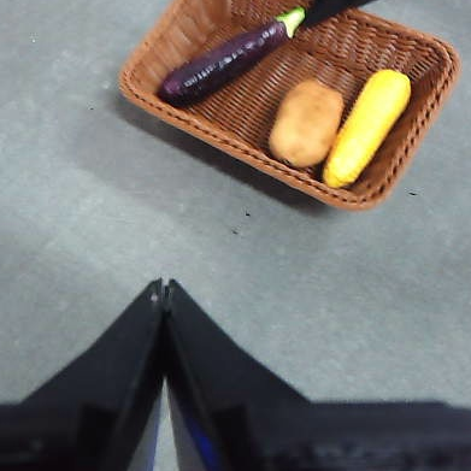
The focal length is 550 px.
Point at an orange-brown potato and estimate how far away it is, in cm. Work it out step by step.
Location: (306, 123)
Edges: (276, 112), (335, 134)
Apparent size = √((335 − 276)² + (134 − 112)²) = 63 px
Physical size ≈ 6.2 cm
Depth = focal length × physical size ÷ apparent size = 550 × 6.2 ÷ 63 = 54.1 cm
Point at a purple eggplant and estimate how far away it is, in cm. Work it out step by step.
Location: (227, 63)
Edges: (224, 41), (244, 73)
Apparent size = √((244 − 224)² + (73 − 41)²) = 38 px
Physical size ≈ 4.0 cm
Depth = focal length × physical size ÷ apparent size = 550 × 4.0 ÷ 38 = 57.9 cm
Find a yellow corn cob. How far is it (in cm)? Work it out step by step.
Location: (366, 125)
Edges: (345, 118), (383, 140)
Apparent size = √((383 − 345)² + (140 − 118)²) = 44 px
Physical size ≈ 4.1 cm
Depth = focal length × physical size ÷ apparent size = 550 × 4.1 ÷ 44 = 51.2 cm
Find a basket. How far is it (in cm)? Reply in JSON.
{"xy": [194, 9], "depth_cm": 63.9}
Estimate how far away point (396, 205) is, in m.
0.55
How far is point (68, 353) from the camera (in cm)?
51.1
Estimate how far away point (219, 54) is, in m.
0.59
